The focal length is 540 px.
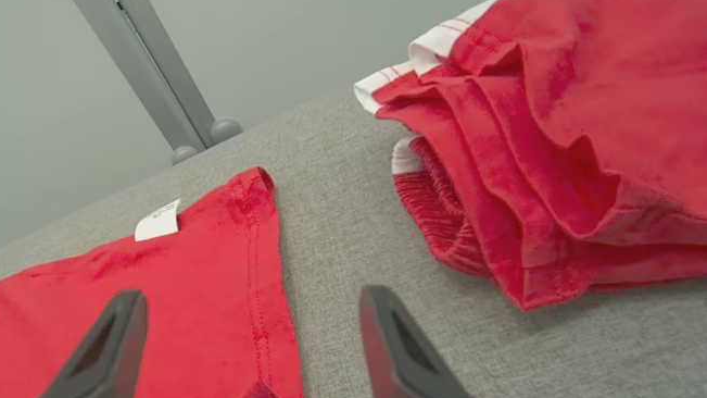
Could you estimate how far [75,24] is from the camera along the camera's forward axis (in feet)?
1.857

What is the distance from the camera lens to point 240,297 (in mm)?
222

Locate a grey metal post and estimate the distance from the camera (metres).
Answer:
(126, 3), 0.575 metres

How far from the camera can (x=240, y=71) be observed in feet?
2.139

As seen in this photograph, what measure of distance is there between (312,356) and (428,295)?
1.89 inches

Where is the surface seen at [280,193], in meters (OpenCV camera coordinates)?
(-0.038, -0.003, 0.287)

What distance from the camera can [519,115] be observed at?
19.0 cm

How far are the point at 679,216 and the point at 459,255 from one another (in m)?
0.057

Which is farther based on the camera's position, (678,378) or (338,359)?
(338,359)

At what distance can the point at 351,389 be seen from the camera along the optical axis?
0.182 metres

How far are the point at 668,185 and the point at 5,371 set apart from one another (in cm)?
28.0

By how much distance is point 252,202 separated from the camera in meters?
0.268

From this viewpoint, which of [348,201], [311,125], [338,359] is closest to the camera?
[338,359]

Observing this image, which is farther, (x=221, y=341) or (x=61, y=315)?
(x=61, y=315)

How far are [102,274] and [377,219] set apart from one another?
0.498 feet

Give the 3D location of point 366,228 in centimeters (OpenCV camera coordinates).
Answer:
(0.6, 1.3, 24.2)

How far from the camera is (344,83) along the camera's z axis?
69.3 cm

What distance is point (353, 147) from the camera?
0.300 metres
